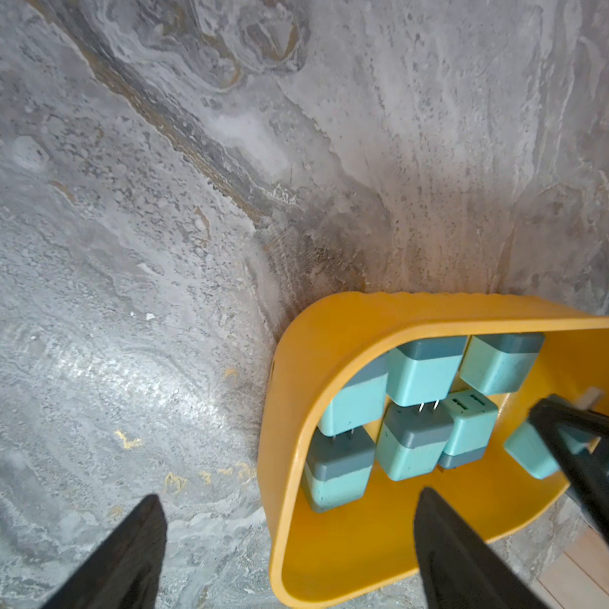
Estimate the left/right move needed to align the gripper with the yellow bin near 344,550. Report lengths in millimeters. No need to be exact. Answer in JSON. Count right as positive. -> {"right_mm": 32}
Left/right offset of the teal plug near 415,432 with respect to the end effector in millimeters? No need to be exact. Answer in JSON. Count right as positive. -> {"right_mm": 80}
Looking at the image, is the blue box near 357,404 situated on the gripper's left or right? Answer in JSON. -> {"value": "right"}
How far in the gripper's pointing direction does the blue box near 357,404 lie beyond the fingertips in millimeters? No need to be exact. Answer in JSON. -> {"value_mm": 82}
Would the teal plug near 415,432 remain out ahead of the end effector after it moves 60 mm forward? Answer in JSON. -> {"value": true}
